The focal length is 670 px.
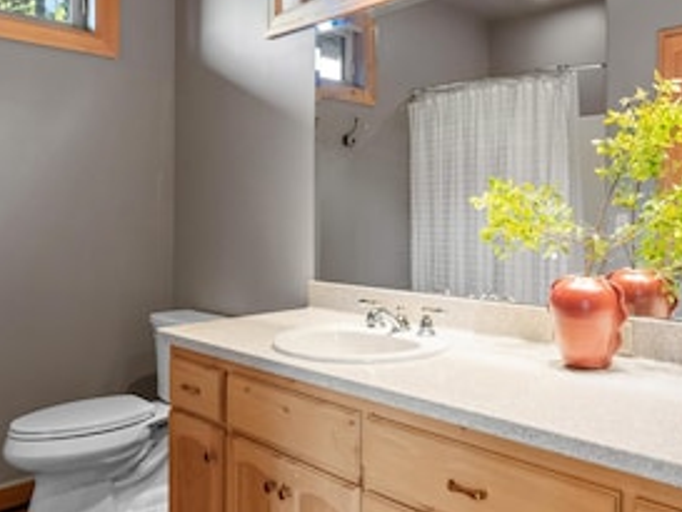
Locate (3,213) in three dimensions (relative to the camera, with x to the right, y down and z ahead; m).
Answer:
(-1.24, -0.18, 2.88)

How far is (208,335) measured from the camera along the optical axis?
199 centimetres

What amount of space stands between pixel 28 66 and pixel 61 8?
0.34m

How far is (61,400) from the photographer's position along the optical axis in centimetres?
305

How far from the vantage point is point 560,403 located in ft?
3.81

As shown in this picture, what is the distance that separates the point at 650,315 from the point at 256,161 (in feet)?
5.79

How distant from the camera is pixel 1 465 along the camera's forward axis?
2940 millimetres

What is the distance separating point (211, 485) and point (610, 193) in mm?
1286

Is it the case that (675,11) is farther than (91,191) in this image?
No

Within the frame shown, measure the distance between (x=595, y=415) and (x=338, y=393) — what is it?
57cm

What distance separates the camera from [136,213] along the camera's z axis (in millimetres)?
3186

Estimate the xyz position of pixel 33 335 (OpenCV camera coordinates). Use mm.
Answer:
(-1162, 301, 2978)

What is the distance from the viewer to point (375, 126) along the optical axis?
85.8 inches

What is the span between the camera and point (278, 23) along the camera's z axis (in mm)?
2582

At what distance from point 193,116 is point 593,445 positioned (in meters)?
2.56

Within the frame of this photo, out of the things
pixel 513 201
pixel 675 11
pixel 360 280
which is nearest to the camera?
pixel 675 11

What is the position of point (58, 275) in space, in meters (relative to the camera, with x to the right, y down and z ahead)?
(-1.09, 0.07, 3.02)

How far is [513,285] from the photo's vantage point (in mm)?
1790

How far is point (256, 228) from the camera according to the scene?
2787 mm

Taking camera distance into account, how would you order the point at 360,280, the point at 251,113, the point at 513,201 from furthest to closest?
the point at 251,113
the point at 360,280
the point at 513,201

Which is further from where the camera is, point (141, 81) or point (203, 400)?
point (141, 81)

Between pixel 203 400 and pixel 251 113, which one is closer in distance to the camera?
pixel 203 400

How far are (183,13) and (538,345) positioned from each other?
92.3 inches
